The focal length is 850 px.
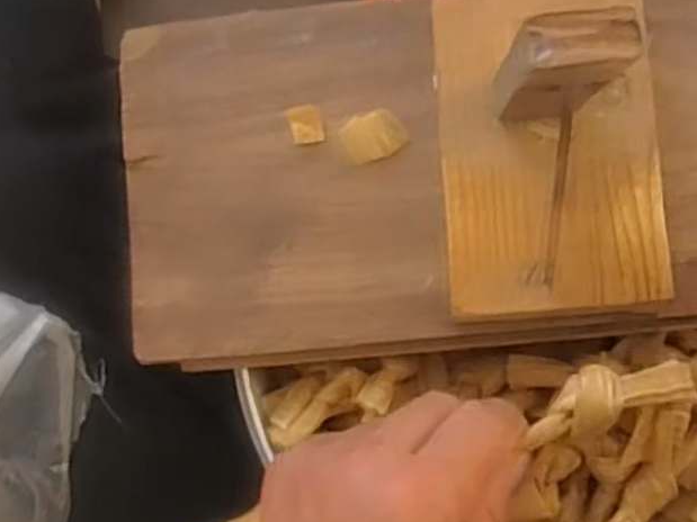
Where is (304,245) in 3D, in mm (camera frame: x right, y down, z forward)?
(-20, -7, 382)

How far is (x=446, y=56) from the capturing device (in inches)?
14.39

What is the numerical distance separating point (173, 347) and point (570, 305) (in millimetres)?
171

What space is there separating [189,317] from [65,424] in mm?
75

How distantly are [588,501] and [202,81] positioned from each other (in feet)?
0.901

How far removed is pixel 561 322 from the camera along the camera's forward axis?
1.170 ft

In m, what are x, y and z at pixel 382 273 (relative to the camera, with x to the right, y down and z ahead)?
(0.015, 0.006, 0.378)

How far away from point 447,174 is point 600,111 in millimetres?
68

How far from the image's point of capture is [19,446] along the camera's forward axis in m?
0.379

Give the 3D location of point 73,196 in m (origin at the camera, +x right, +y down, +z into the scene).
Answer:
(-0.136, -0.032, 0.416)

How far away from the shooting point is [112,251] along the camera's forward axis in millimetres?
417

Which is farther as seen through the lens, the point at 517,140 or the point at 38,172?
the point at 38,172

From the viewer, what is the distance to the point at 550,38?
0.837 ft

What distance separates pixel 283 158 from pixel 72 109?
135 millimetres

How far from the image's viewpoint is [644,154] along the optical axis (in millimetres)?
351

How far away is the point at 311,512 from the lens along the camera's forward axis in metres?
0.278

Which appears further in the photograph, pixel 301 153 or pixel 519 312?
pixel 301 153

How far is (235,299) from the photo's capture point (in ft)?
1.241

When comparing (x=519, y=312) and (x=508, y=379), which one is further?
(x=508, y=379)

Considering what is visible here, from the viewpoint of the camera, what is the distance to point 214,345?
0.376 metres

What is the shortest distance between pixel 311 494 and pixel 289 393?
0.116 m
